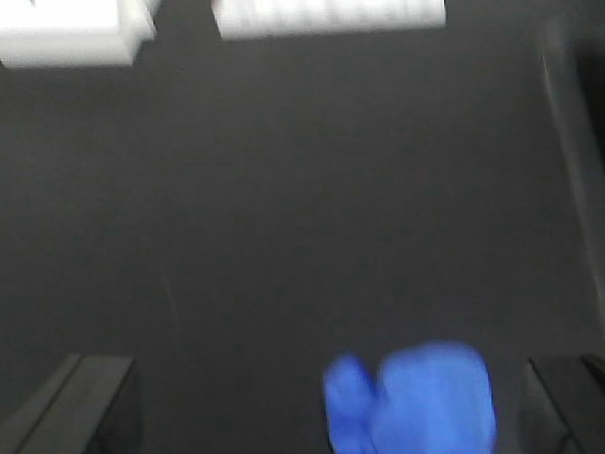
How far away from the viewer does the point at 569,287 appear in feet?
1.28

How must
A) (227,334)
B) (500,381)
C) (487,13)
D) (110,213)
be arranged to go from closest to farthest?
1. (500,381)
2. (227,334)
3. (110,213)
4. (487,13)

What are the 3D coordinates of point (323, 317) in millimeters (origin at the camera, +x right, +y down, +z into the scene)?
(14, 59, 399)

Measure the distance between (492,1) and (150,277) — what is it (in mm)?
420

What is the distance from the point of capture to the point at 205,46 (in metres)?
0.60

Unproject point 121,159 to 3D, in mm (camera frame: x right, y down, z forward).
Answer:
(-148, -56, 516)

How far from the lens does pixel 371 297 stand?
40.4 cm

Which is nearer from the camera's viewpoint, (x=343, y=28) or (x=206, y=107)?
(x=206, y=107)

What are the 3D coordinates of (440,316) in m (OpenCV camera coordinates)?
(0.088, 0.057, 0.388)

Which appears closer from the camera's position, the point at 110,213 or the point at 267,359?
the point at 267,359

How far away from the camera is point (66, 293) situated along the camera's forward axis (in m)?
0.44

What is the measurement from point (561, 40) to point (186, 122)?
341 mm

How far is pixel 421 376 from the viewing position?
29.7 cm

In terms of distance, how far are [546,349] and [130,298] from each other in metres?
0.27

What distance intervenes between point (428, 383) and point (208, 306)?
17.5 cm

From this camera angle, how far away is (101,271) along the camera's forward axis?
0.44 m

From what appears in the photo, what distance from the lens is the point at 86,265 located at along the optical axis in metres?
0.45

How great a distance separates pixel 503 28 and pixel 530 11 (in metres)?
0.04

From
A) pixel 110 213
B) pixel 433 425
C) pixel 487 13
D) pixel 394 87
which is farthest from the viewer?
pixel 487 13

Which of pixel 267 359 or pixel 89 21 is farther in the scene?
pixel 89 21

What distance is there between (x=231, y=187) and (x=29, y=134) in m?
0.20

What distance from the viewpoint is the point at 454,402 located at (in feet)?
0.94

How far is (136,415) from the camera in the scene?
0.372 feet
